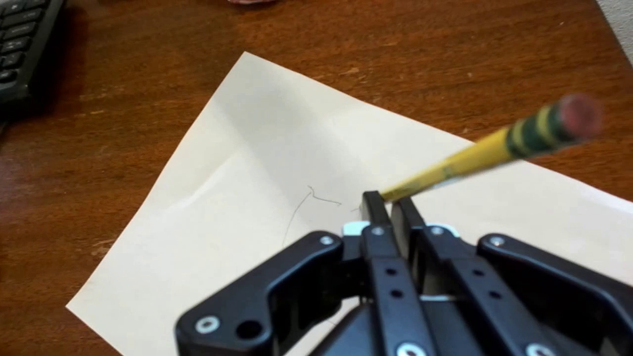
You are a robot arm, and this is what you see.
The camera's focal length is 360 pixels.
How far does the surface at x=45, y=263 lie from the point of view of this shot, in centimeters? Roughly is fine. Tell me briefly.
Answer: Relative to the camera, the surface at x=45, y=263 sits at a depth of 26cm.
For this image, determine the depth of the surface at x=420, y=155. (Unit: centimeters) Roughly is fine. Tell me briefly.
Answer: In this image, the depth of the surface at x=420, y=155 is roughly 23cm.
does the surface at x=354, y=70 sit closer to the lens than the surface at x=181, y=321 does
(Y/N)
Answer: N
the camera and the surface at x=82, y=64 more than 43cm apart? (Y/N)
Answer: N
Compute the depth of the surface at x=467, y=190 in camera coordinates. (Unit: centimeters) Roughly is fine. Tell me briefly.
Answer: Relative to the camera, the surface at x=467, y=190 sits at a depth of 22cm.
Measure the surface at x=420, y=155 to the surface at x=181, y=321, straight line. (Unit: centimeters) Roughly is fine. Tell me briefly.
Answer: Between the surface at x=420, y=155 and the surface at x=181, y=321, the distance is 18cm.
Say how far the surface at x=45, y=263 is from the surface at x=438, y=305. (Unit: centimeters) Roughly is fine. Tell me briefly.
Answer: The 3D distance between the surface at x=45, y=263 and the surface at x=438, y=305 comes to 28cm.
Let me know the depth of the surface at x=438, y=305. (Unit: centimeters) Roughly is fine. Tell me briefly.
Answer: The surface at x=438, y=305 sits 9cm from the camera.
